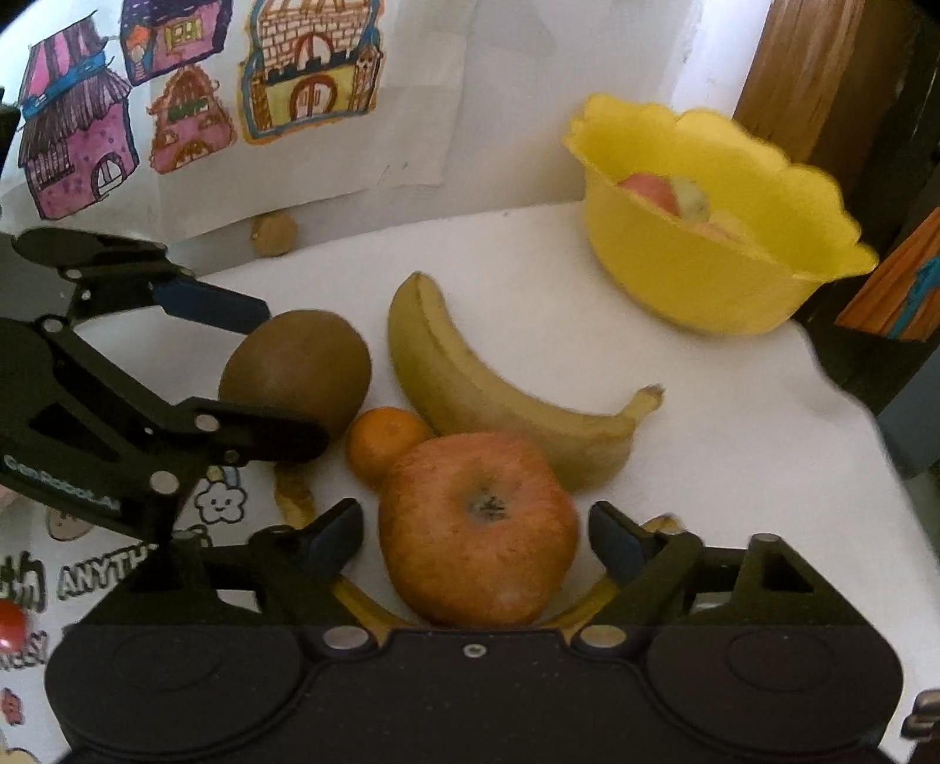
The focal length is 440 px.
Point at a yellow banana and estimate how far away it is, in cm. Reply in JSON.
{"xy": [448, 385], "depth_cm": 17.7}
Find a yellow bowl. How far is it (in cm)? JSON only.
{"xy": [706, 282], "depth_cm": 20.6}
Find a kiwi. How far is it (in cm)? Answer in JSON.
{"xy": [305, 362], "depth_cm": 15.3}
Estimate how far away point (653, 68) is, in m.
0.274
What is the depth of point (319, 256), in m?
0.255
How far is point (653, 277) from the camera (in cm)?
23.2
